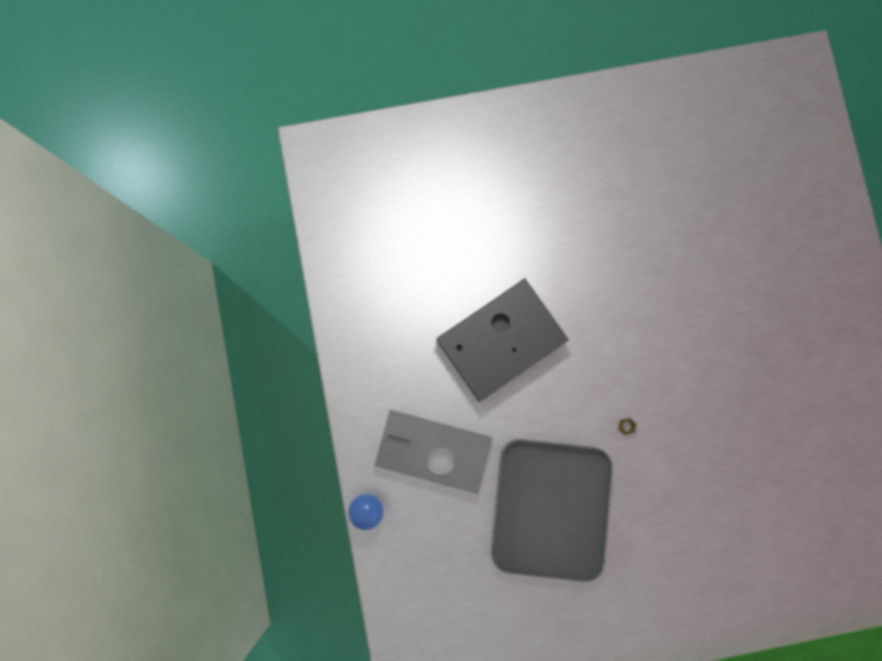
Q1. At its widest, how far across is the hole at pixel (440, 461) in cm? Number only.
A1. 4

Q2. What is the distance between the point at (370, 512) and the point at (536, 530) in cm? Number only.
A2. 21

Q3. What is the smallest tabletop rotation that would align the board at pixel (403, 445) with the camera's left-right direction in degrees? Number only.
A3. 15

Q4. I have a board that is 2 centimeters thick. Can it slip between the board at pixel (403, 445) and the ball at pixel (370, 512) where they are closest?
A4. Yep

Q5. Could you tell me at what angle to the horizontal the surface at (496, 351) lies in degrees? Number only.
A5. 0

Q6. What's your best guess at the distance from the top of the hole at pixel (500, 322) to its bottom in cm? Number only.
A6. 2

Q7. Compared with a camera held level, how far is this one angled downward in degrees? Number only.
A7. 84

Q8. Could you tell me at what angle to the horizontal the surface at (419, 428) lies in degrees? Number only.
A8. 0

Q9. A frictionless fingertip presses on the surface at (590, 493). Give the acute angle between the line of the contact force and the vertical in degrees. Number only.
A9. 0

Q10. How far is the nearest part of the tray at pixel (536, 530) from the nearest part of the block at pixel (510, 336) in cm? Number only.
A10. 6

